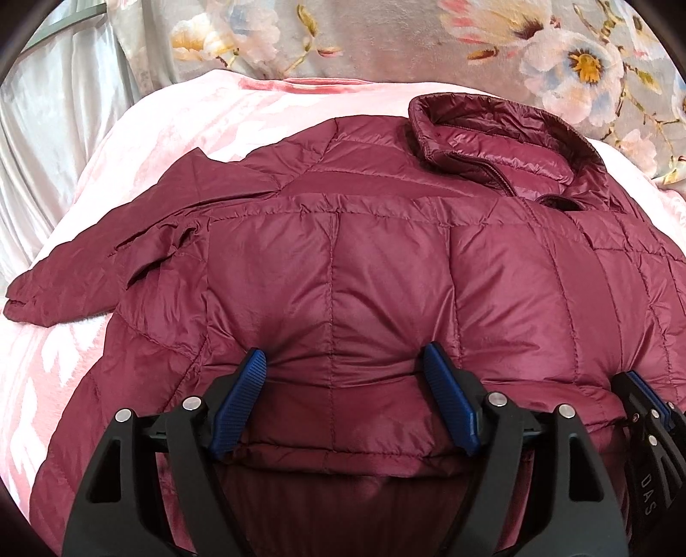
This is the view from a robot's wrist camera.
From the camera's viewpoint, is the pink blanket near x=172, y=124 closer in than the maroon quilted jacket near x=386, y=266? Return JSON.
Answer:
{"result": false}
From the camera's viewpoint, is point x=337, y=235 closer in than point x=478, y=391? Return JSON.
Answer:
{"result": false}
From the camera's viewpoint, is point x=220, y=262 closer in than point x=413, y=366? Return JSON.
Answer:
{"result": false}
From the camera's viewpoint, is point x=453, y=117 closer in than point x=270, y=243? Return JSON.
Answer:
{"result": false}
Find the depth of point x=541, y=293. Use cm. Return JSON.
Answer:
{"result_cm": 10.4}
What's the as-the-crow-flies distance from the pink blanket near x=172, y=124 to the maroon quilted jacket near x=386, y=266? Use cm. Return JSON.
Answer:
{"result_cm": 42.3}
